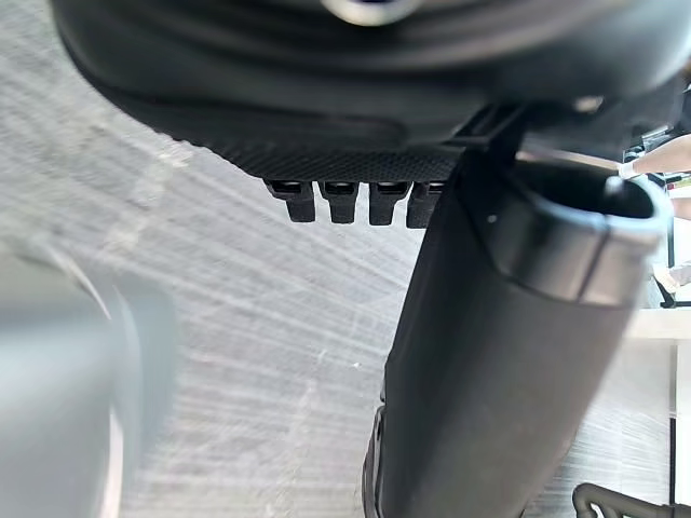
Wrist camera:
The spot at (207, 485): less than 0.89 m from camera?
yes

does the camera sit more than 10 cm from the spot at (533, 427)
no

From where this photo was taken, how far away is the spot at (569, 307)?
roughly 0.043 m

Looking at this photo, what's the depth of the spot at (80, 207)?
roughly 0.507 m

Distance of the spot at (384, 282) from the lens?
roughly 0.923 m

